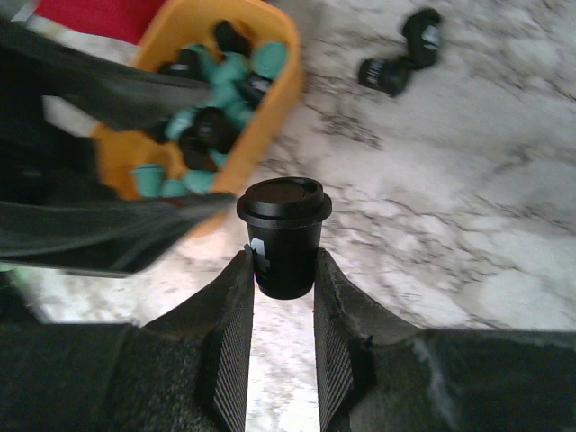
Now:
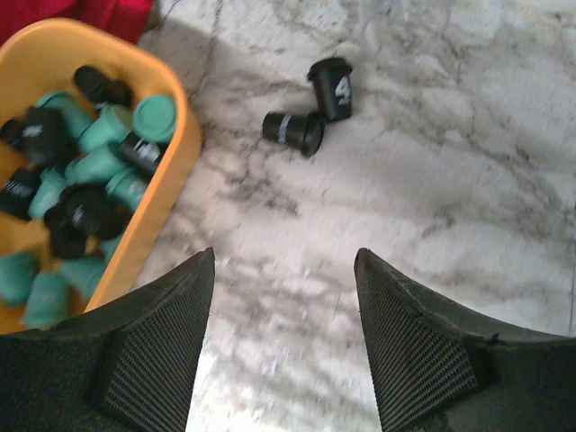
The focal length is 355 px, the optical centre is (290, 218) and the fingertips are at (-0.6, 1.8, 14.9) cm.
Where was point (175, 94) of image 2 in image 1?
[288, 41]
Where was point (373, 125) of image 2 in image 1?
[457, 73]
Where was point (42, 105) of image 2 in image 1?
[186, 49]
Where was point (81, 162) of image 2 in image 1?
[209, 93]
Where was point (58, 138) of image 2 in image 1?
[196, 72]
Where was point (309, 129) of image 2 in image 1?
[396, 71]
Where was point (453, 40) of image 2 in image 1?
out of view
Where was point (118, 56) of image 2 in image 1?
[248, 13]
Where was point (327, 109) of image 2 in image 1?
[414, 56]
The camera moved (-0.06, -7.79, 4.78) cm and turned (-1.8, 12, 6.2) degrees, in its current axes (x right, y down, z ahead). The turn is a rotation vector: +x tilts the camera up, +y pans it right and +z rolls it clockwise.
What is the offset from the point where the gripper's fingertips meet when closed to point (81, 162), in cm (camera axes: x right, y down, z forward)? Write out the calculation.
In image 1: (209, 93)
Lens distortion: small
With the camera's turn undone = (209, 93) rotated by (1.8, -12, -6.2) degrees = (109, 84)
Disparity in y = 84 - 162 = -78 px
Pixels from centre = 84 - 218 = -134 px
Depth = (focal length × move down - pixels from centre × move ahead) / disparity = (355 × (-7.79) - (-134) × 4.78) / (-78) = (-2765.45 - (-640.52)) / (-78) = -2124.93 / (-78) = 27.2 cm
Right of the camera ≈ -16.2 cm
Down from the camera ≈ -4.3 cm
From the fingertips = (right, down, depth) - fingertips = (-16.2, -4.3, 27.2) - (-0.6, 1.8, 14.9) = (-15.6, -6.1, 12.3) cm
If I closed now, would that point be between the fingertips? no
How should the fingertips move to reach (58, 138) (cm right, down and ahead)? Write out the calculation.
In image 1: (196, 72)
Lens distortion: small
With the camera's turn undone = (196, 72) rotated by (1.8, -12, -6.2) degrees = (90, 62)
Disparity in y = 62 - 138 = -76 px
Pixels from centre = 62 - 218 = -156 px
Depth = (focal length × move down - pixels from centre × move ahead) / disparity = (355 × (-7.79) - (-156) × 4.78) / (-76) = (-2765.45 - (-745.68)) / (-76) = -2019.77 / (-76) = 26.6 cm
Right of the camera ≈ -17.6 cm
Down from the camera ≈ -6.1 cm
From the fingertips = (right, down, depth) - fingertips = (-17.6, -6.1, 26.6) - (-0.6, 1.8, 14.9) = (-17.0, -7.9, 11.7) cm
If I closed now, would that point be between the fingertips? no
